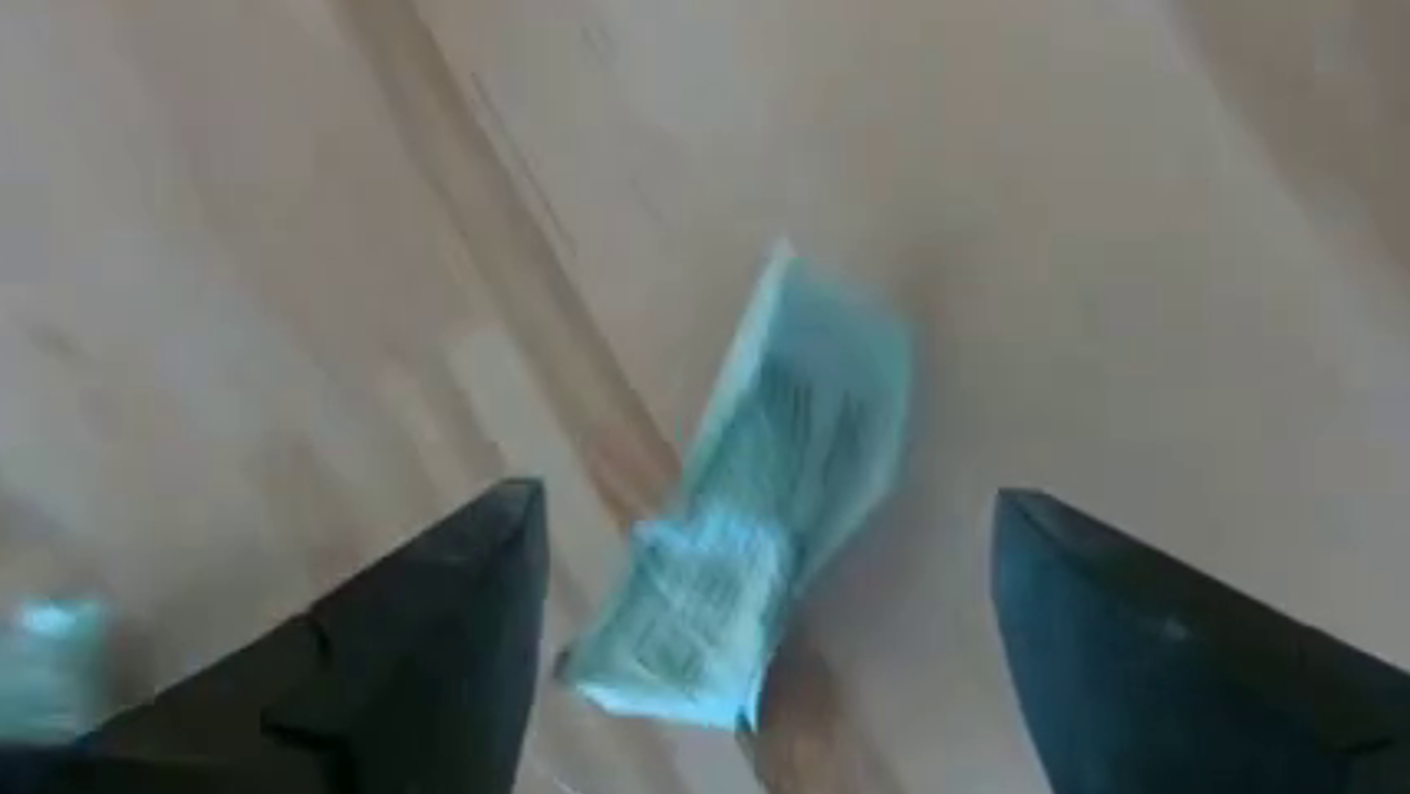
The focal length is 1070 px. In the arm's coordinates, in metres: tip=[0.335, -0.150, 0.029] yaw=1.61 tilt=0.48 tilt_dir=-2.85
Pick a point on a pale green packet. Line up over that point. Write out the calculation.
Pale green packet: at (795, 449)
Going straight down, the gripper lands at: (796, 537)
Offset right in the picture ≈ 0.000 m
Offset up in the picture ≈ 0.010 m
Picture right, in the arm's axes = (cos(yaw), sin(yaw)) = (cos(1.61), sin(1.61)) = (-0.039, 0.999)
Picture up, in the arm's axes = (-sin(yaw), cos(yaw)) = (-0.999, -0.039)
Move = offset right × picture right + offset up × picture up = 0.000 × (-0.039, 0.999) + 0.010 × (-0.999, -0.039) = (-0.010, 0.000) m
New position = tip + move = (0.335, -0.150) + (-0.010, 0.000) = (0.325, -0.150) m
Length of the move = √((-0.010)² + 0.000²) = 0.010 m
Lined up before the move (within 0.02 m)? 0.010 < 0.02, so yes
